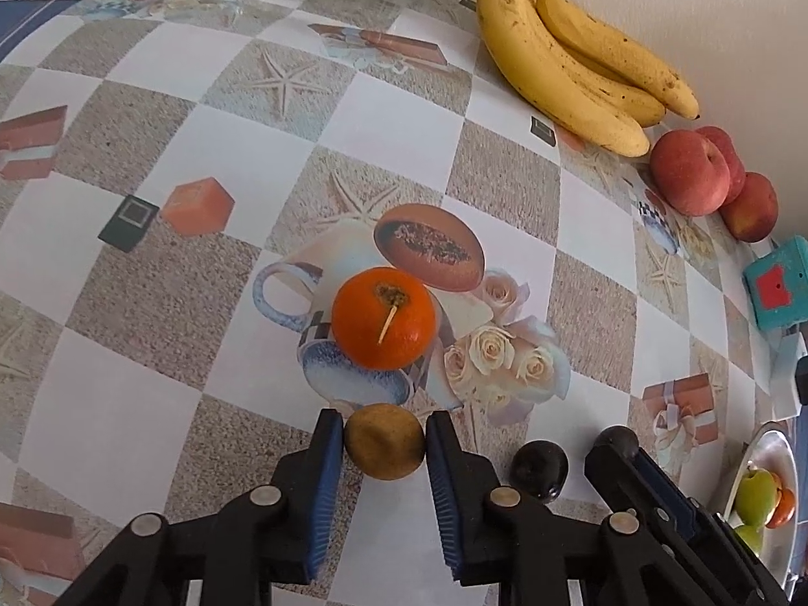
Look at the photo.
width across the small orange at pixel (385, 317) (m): 0.036
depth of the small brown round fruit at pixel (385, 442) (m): 0.116
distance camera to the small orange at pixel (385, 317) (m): 0.126
